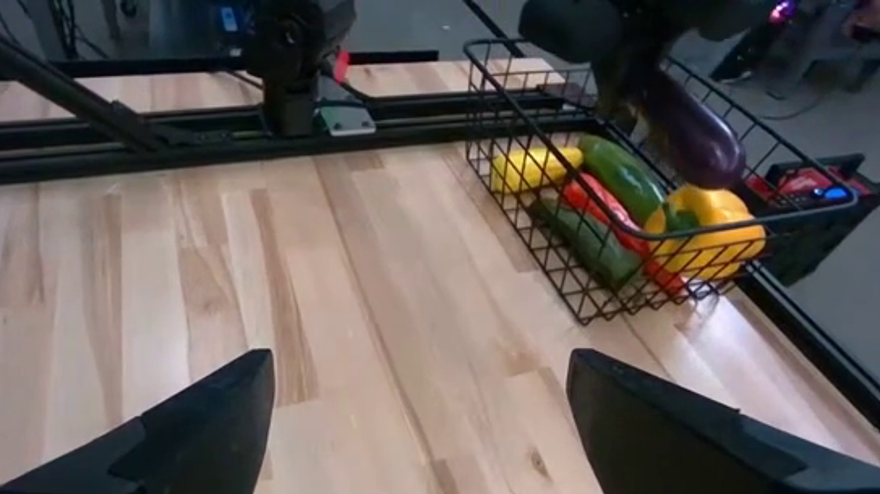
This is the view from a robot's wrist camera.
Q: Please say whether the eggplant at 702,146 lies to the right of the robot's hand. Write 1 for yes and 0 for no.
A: 1
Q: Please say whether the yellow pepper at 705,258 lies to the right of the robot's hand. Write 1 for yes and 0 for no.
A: 1
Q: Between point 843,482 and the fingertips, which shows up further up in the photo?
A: The fingertips are further up in the photo.
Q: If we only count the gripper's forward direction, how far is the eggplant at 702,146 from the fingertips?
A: That'd be 276 millimetres.
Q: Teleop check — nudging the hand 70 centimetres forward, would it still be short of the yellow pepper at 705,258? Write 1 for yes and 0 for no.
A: 0
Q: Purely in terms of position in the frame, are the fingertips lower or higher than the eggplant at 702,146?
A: The fingertips are lower in the frame.
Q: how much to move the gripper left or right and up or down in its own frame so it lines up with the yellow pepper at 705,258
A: Go 257 millimetres right and 74 millimetres down.
